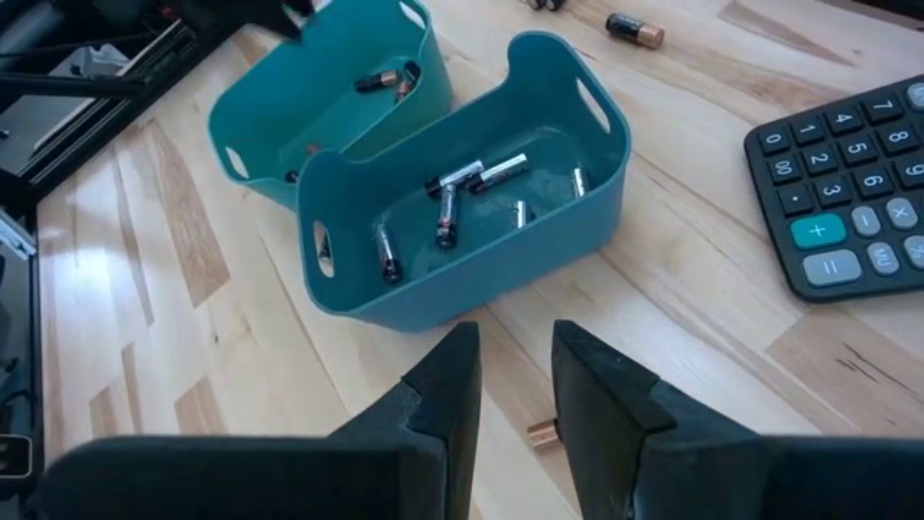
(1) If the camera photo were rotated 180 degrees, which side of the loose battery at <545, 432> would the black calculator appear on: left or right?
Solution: Left.
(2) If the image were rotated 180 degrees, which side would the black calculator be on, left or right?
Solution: Left.
